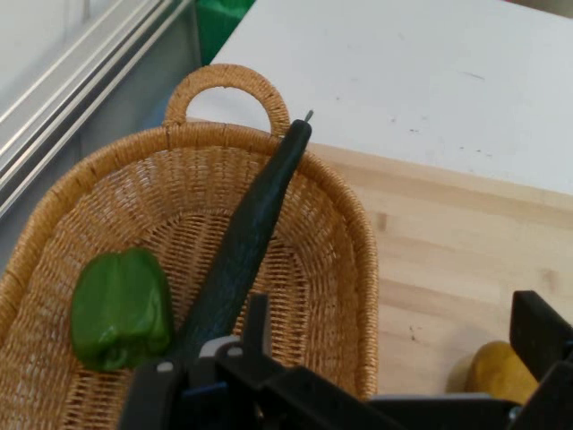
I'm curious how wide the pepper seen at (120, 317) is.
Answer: 6.8 cm
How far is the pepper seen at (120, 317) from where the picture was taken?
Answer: 36.9 cm
